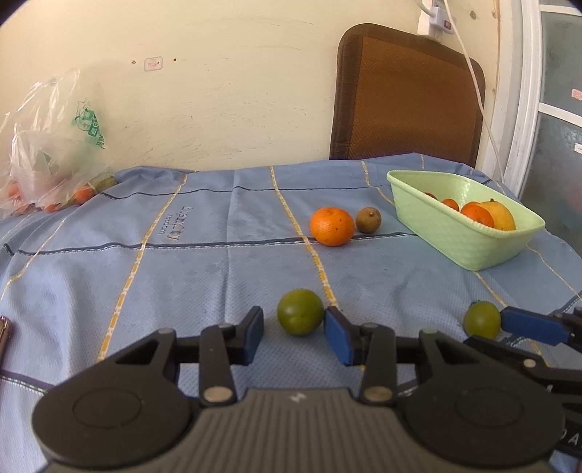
the depth at the small brown fruit at (367, 219)? about 26.5 centimeters
Which of pixel (469, 209) and the light green basket at (429, 218) is at the greater distance from the camera? the light green basket at (429, 218)
I want the depth gap: how far behind pixel (163, 296) is pixel (214, 76)? about 19.1 centimeters
